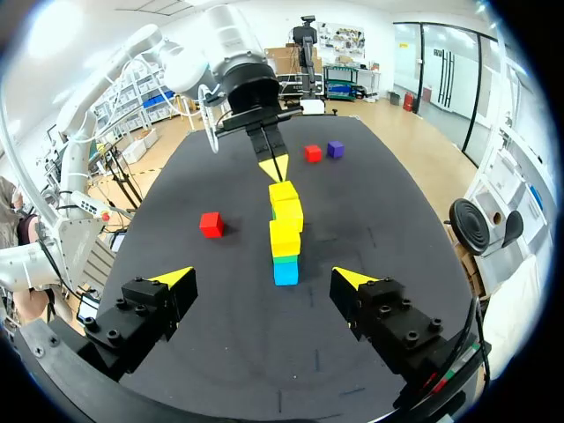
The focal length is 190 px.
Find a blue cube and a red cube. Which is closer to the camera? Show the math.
Blue cube: at (285, 270), depth ~ 22.2 cm
Red cube: at (210, 222), depth ~ 29.0 cm
Comparison: 22.2 < 29.0
Closer: blue cube
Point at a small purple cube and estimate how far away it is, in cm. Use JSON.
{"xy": [336, 149], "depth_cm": 41.8}
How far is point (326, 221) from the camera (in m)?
0.304
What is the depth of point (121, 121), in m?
2.023
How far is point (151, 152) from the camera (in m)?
2.496
